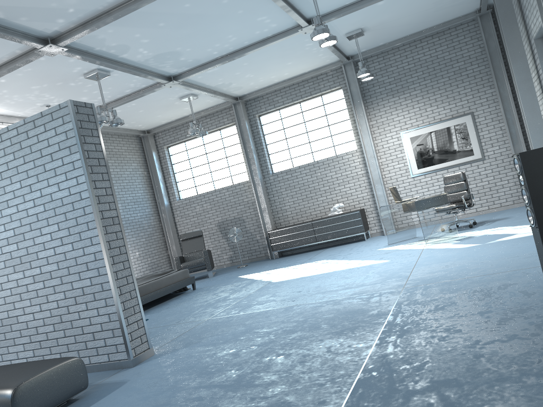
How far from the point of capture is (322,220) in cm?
1050

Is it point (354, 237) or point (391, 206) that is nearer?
point (391, 206)

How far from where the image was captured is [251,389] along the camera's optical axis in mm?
2956

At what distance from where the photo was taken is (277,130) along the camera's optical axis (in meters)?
11.5

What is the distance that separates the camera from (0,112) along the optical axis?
8.48 metres

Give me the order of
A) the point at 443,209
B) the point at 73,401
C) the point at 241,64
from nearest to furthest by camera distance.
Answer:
1. the point at 73,401
2. the point at 443,209
3. the point at 241,64

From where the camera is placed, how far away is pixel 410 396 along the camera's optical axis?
2.33 meters

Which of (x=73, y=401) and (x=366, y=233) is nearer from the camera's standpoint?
(x=73, y=401)

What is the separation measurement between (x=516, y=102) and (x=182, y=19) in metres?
6.75

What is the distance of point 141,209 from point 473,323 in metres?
9.95

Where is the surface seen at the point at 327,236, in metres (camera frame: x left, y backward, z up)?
(-1.26, -10.49, -0.73)

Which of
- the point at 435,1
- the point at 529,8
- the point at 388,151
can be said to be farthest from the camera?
the point at 388,151

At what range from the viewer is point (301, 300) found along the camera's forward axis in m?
5.41

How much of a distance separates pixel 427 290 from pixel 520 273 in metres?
0.82

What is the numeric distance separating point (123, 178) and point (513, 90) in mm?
8894

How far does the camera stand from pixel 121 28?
642 cm

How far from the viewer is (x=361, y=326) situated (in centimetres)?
376

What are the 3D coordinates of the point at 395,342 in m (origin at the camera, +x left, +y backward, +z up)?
(-0.84, -3.19, -0.94)

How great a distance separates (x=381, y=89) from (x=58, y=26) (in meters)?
6.74

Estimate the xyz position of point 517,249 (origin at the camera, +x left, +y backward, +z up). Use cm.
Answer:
(-275, -527, -52)

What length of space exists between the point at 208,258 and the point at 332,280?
474 cm

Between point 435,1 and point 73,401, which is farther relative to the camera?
point 435,1

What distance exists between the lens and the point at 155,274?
8509mm
